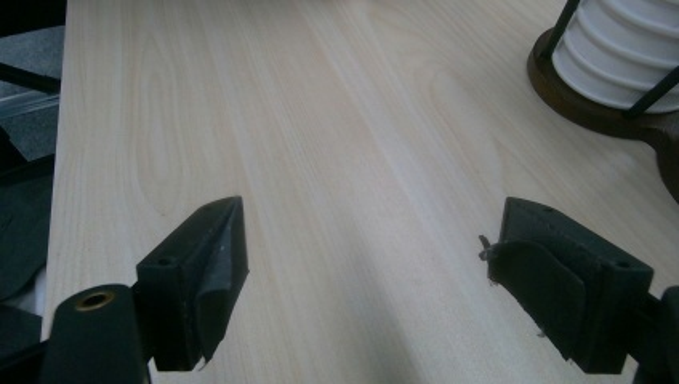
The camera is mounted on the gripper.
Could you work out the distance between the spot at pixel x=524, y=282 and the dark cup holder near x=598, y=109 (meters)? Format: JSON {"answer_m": 0.18}
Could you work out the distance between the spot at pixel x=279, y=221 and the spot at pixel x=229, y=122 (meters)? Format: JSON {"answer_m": 0.08}
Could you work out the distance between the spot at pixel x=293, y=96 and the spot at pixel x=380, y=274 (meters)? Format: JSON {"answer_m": 0.13}
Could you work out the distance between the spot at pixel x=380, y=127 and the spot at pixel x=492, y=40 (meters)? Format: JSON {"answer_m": 0.13}
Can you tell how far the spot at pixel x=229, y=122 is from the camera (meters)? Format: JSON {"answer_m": 0.23}
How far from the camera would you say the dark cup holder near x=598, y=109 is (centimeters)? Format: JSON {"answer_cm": 21}
